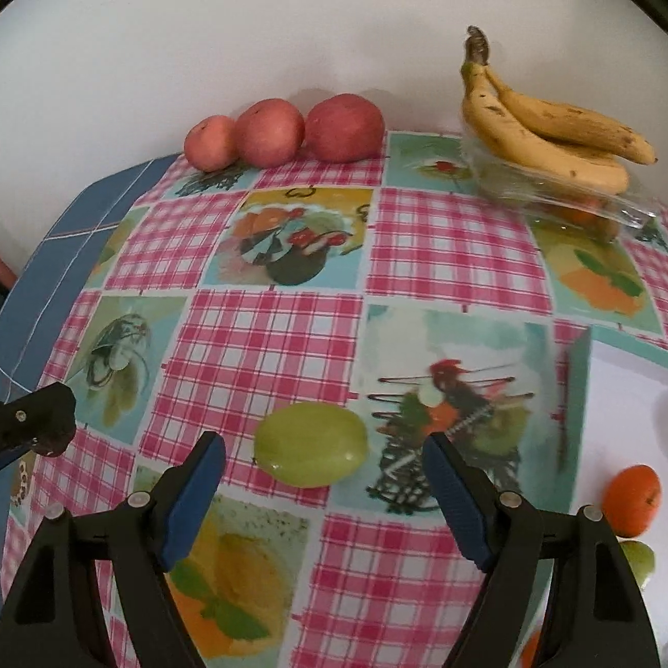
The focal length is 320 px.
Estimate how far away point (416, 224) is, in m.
0.21
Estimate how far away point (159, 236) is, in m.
0.26
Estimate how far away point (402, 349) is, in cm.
17.3
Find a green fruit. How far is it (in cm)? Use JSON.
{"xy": [311, 443], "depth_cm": 12.7}
